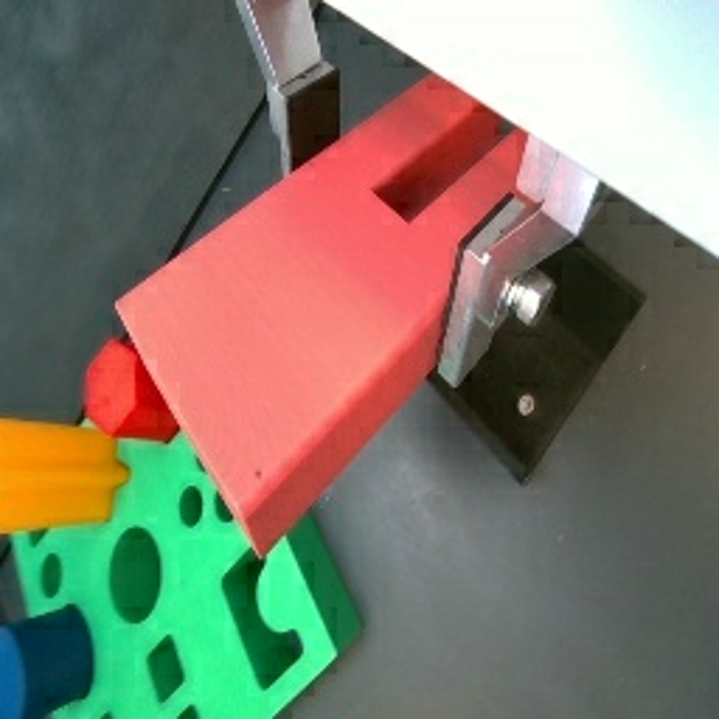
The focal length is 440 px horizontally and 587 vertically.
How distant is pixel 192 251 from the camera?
13.5 centimetres

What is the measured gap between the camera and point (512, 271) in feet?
0.377

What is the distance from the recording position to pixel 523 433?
0.935ft

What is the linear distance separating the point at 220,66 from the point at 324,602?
341 mm

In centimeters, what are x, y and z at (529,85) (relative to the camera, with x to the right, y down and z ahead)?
(2.9, -3.3, 7.0)

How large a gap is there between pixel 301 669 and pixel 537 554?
0.159m

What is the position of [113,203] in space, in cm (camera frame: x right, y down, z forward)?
(-21.2, -10.7, 39.0)

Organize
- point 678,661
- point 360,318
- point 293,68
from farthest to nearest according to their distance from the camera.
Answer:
1. point 678,661
2. point 293,68
3. point 360,318

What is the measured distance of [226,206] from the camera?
0.407 metres

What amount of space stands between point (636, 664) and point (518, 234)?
243mm

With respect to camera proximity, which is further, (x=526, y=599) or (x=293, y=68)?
(x=526, y=599)

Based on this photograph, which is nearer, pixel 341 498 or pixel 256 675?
pixel 256 675

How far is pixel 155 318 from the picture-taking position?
12.3 cm

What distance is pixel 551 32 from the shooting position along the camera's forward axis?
0.063m

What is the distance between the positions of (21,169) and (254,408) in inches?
14.95

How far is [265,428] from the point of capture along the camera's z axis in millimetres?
108

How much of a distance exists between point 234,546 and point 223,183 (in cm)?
25.0

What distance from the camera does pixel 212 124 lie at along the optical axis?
394 mm

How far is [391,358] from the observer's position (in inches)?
4.71

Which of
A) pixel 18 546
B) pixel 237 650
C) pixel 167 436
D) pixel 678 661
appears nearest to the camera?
pixel 678 661

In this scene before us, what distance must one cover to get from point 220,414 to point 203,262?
0.041 meters

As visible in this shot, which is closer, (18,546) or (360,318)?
(360,318)

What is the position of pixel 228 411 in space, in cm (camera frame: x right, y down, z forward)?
(-3.1, 0.9, 11.0)
